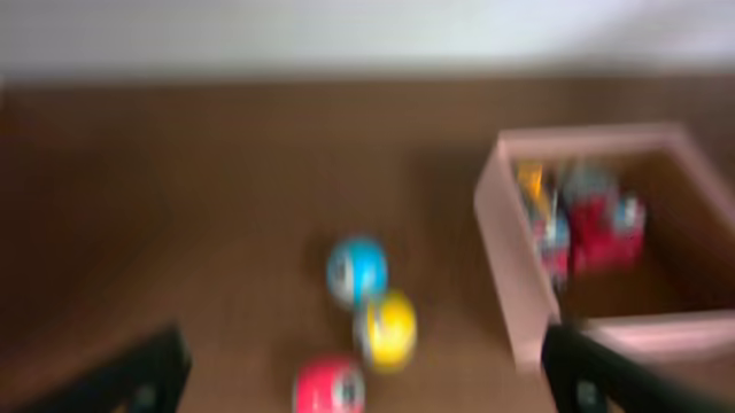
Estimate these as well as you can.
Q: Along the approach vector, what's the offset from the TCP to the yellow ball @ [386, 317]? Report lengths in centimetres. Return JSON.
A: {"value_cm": 17.0}
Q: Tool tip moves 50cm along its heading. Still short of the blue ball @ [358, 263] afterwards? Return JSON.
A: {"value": false}
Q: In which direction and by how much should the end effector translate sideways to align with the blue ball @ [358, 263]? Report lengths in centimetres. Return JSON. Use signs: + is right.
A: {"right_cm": -0.9}
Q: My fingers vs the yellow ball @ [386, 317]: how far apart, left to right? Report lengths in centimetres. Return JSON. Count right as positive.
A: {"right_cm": 1.5}
